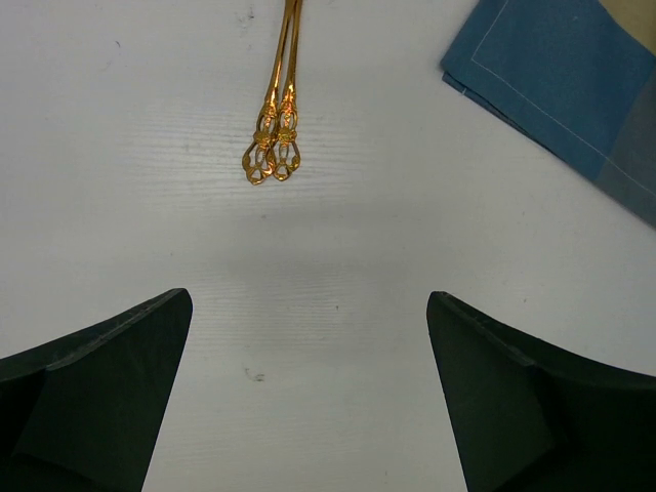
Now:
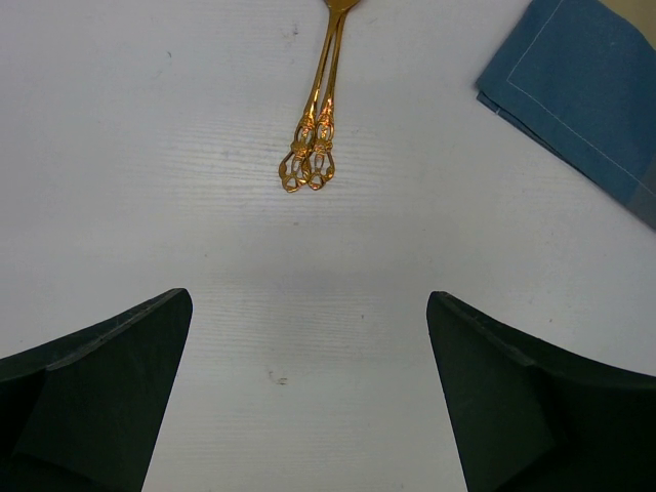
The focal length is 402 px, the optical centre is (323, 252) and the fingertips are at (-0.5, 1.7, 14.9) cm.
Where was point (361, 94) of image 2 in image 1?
[323, 79]
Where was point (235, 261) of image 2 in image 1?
[203, 259]
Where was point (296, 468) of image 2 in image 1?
[278, 465]
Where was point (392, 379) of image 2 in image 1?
[371, 369]
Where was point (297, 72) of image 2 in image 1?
[255, 58]
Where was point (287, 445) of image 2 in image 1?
[267, 442]
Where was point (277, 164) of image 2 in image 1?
[240, 156]
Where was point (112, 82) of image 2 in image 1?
[57, 76]
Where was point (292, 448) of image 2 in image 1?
[273, 444]
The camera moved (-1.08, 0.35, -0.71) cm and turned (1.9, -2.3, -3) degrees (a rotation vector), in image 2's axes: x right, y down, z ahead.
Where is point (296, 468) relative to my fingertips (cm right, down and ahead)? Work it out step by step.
Same point in image 1: (278, 465)
Lens distortion: small
With the camera's turn undone = (278, 465) rotated by (-1.9, 2.3, 3) degrees = (282, 479)
Disparity in x = 282 - 296 = -14 px
Pixels from centre = 282 - 323 = -41 px
Depth = (focal length * move right - pixels from centre * move ahead) / disparity = (402 * (-1.08) - (-41) * (-0.71)) / (-14) = (-434.16 - 29.11) / (-14) = -463.27 / (-14) = 33.1 cm
Right of the camera ~ -2.2 cm
Down from the camera ~ 18.0 cm
Offset = (right, down, depth) - fingertips = (-2.2, 18.0, 33.1) - (-0.5, 1.7, 14.9) = (-1.7, 16.3, 18.2) cm
Would the fingertips close on that exact spot? no
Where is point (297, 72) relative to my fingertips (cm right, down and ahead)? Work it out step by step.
Same point in image 1: (255, 58)
Lens distortion: small
With the camera's turn undone = (255, 58) rotated by (-1.9, 2.3, 3) degrees = (282, 72)
Disparity in x = 282 - 297 = -15 px
Pixels from centre = 282 - 323 = -41 px
Depth = (focal length * move right - pixels from centre * move ahead) / disparity = (402 * (-1.08) - (-41) * (-0.71)) / (-15) = (-434.16 - 29.11) / (-15) = -463.27 / (-15) = 30.9 cm
Right of the camera ~ -2.0 cm
Down from the camera ~ -14.0 cm
Offset = (right, down, depth) - fingertips = (-2.0, -14.0, 30.9) - (-0.5, 1.7, 14.9) = (-1.5, -15.7, 16.0) cm
Would the fingertips close on that exact spot? no
